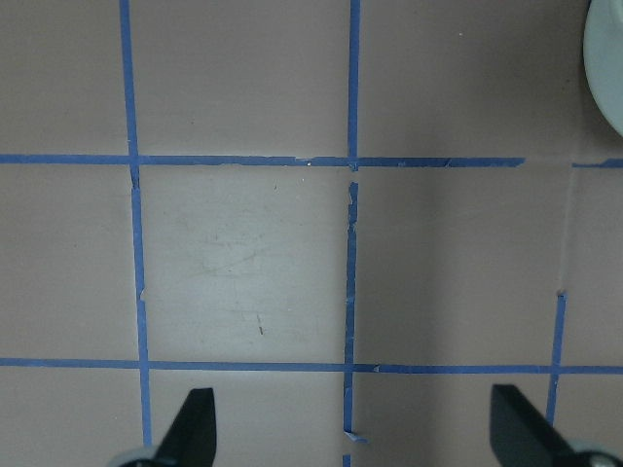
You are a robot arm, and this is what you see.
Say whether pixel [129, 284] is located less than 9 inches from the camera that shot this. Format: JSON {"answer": false}
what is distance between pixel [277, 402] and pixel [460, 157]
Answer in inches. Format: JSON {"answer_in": 13.8}
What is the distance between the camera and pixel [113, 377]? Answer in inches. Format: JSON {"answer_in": 21.0}
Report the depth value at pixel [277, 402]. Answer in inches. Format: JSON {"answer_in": 21.1}
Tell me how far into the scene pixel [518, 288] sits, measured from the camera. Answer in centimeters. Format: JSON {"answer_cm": 51.0}
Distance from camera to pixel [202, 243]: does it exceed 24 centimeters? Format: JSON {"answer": true}
